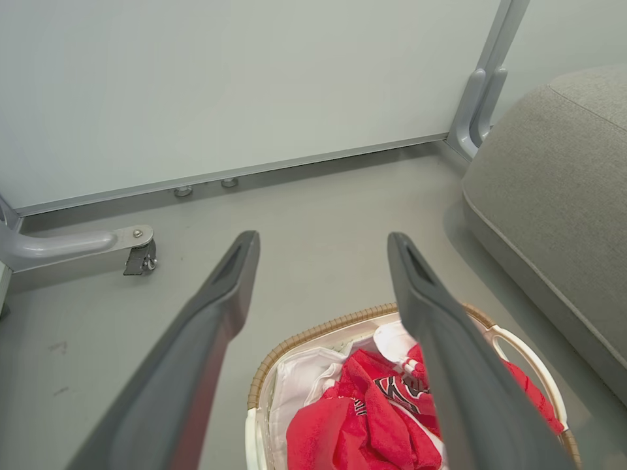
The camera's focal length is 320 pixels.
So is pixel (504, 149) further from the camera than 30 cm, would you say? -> yes
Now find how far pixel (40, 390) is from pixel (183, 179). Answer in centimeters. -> 39.8 cm
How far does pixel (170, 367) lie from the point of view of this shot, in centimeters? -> 6.2 cm
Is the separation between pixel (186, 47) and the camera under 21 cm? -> no
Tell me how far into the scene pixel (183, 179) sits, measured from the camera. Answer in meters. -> 0.622 m
